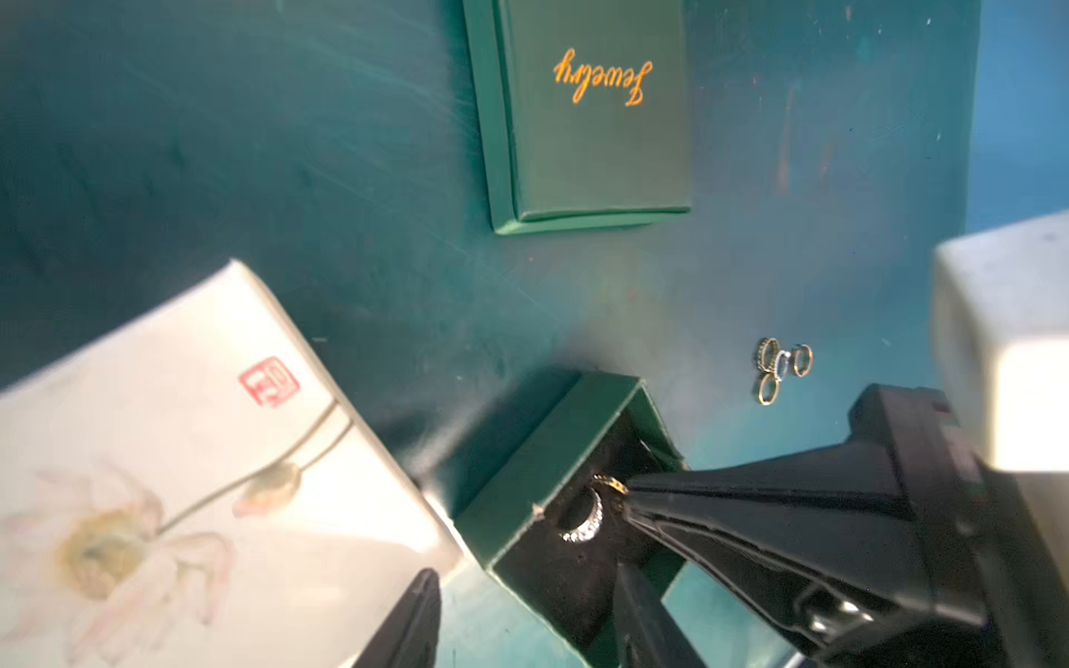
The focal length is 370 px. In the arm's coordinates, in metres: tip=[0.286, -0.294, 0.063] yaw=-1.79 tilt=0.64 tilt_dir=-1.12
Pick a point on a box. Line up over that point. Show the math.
Box: at (510, 509)
Where the gripper would land: (461, 489)
Gap right in the image ≈ 0.011 m
Gap up in the image ≈ -0.002 m
Image right, in the arm's axes = (cos(yaw), sin(yaw)) = (cos(-1.79), sin(-1.79)) = (-0.217, -0.976)
Image up, in the arm's axes = (-sin(yaw), cos(yaw)) = (0.976, -0.217)
Move = gap right · image right + gap up · image up = 0.011 · (-0.217, -0.976) + (-0.002) · (0.976, -0.217) = (-0.004, -0.010) m
Goal = tip + move = (0.286, -0.294) + (-0.004, -0.010) = (0.282, -0.304) m
Length of the move = √((-0.004)² + (-0.010)²) = 0.011 m
Lined up to begin with (within 0.02 m)? 0.011 < 0.02, so yes
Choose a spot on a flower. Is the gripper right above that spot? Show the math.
Flower: at (106, 580)
Where the gripper would land: (461, 489)
Gap right in the image ≈ -0.079 m
Gap up in the image ≈ 0.016 m (measured parallel to the ground, though from here the point appears below the landing spot)
Image right, in the arm's axes = (cos(yaw), sin(yaw)) = (cos(-1.79), sin(-1.79)) = (-0.217, -0.976)
Image up, in the arm's axes = (-sin(yaw), cos(yaw)) = (0.976, -0.217)
Move = gap right · image right + gap up · image up = -0.079 · (-0.217, -0.976) + 0.016 · (0.976, -0.217) = (0.033, 0.074) m
Goal = tip + move = (0.286, -0.294) + (0.033, 0.074) = (0.319, -0.220) m
Length of the move = √(0.033² + 0.074²) = 0.081 m
Lined up (within 0.02 m)? 0.081 ≥ 0.02, so no
